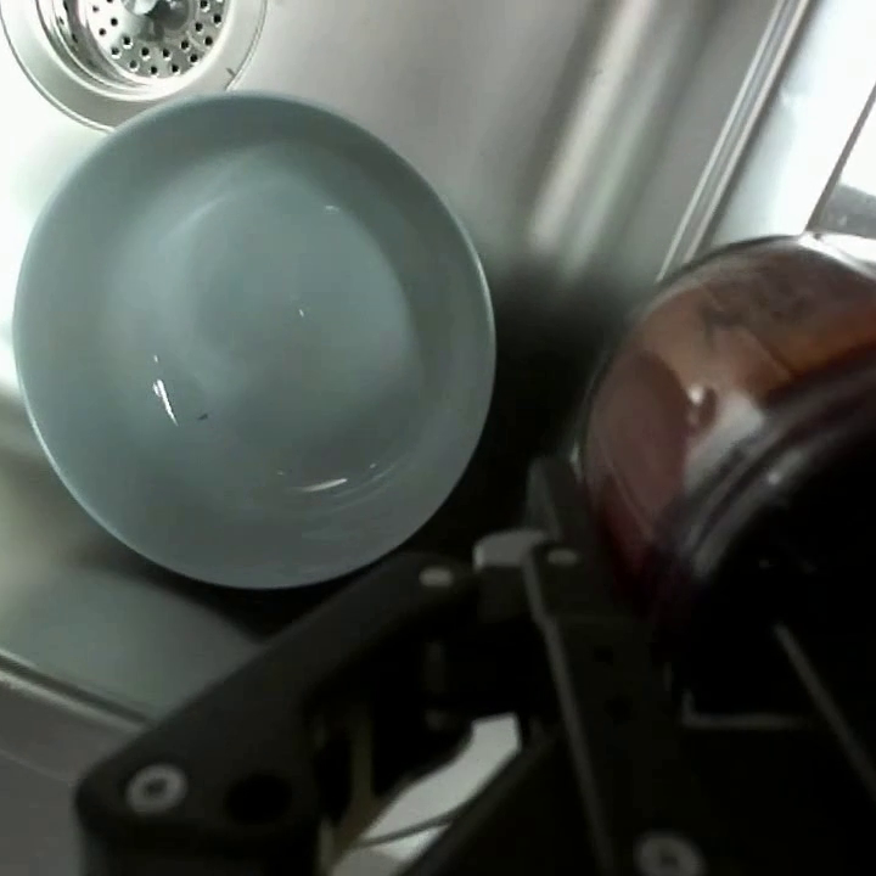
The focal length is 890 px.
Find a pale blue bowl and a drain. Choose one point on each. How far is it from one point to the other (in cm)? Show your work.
Pale blue bowl: pixel (253, 318), depth ≈ 37.9 cm
Drain: pixel (112, 56), depth ≈ 37.6 cm
Difference in the image plane ≈ 12.4 cm
Depth difference = 37.9 - 37.6 = 0.3 cm
Straight-line distance = √(difference in the image plane² + depth difference²) = √(12.4² + 0.3²) = 12.4 cm
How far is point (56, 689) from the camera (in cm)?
27.7
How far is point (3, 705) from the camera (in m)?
0.275
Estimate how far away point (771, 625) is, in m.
0.108
